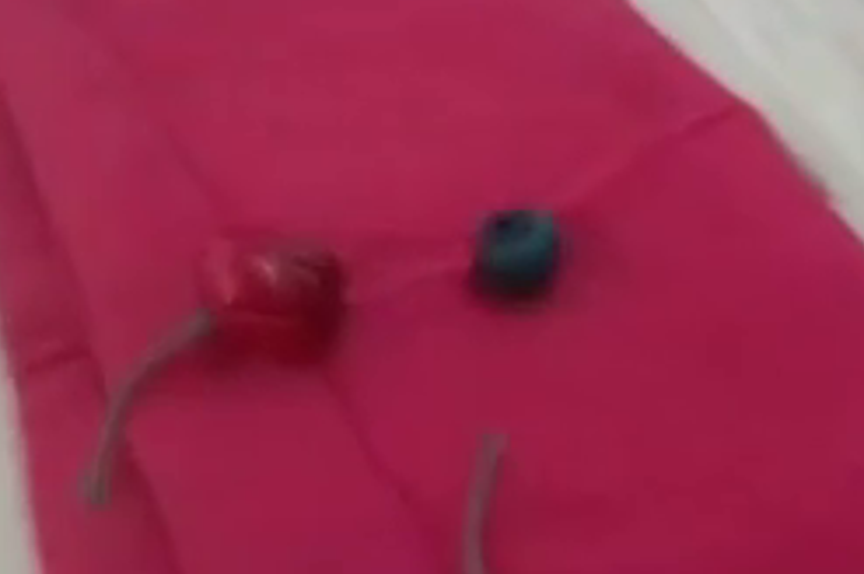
the thin stem distance to camera ... 159 millimeters.
the dark berry width estimate ... 14 millimeters.
